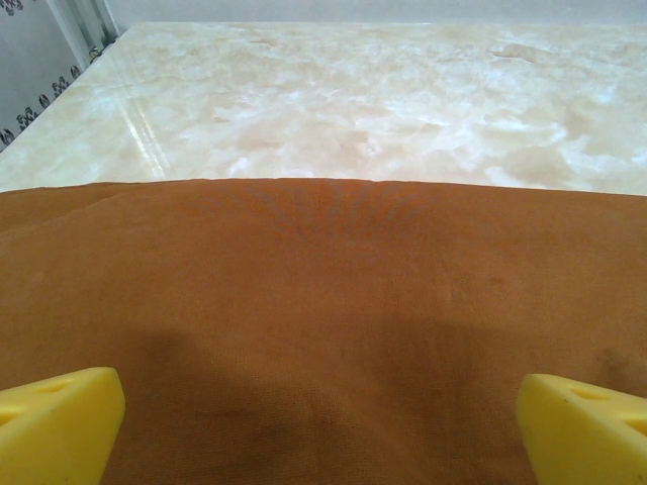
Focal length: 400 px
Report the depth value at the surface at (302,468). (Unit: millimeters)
129mm
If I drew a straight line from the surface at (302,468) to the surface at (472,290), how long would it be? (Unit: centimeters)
9.8cm
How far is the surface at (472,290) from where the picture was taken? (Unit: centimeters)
17.0cm
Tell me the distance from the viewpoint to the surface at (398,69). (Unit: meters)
0.314m
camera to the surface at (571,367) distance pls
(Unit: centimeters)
14.8cm
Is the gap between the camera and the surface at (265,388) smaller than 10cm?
no
